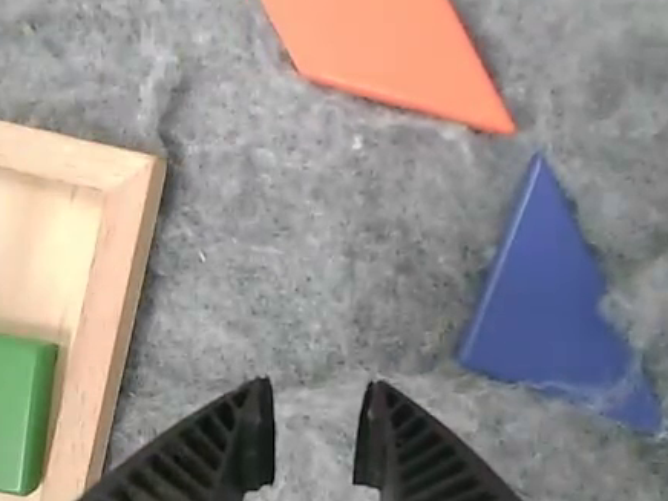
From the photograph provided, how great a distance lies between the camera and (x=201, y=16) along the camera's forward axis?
0.162 m

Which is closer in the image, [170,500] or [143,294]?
[170,500]

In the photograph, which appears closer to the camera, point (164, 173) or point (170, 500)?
point (170, 500)

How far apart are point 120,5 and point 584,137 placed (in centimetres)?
10.9

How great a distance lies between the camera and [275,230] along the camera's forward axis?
16.1 centimetres

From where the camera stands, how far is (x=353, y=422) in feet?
0.517

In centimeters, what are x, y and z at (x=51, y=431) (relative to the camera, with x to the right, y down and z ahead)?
(-6.6, 4.2, 15.9)

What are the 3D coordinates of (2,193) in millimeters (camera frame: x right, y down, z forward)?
(-79, -14, 164)

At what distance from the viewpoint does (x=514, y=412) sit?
15.2cm

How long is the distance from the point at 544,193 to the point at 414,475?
0.074m

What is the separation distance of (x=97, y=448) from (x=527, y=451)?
0.097 m

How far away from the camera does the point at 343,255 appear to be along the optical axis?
0.160 metres

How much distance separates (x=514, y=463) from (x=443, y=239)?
2.04 inches

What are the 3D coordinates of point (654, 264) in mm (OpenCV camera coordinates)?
(68, 3, 152)

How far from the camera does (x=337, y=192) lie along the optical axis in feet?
0.524

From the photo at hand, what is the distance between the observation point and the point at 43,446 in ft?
0.518

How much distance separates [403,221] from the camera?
0.158 meters

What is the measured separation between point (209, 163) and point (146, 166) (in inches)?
0.59

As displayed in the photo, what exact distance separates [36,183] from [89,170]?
0.017 metres

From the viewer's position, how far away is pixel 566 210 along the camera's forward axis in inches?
5.93
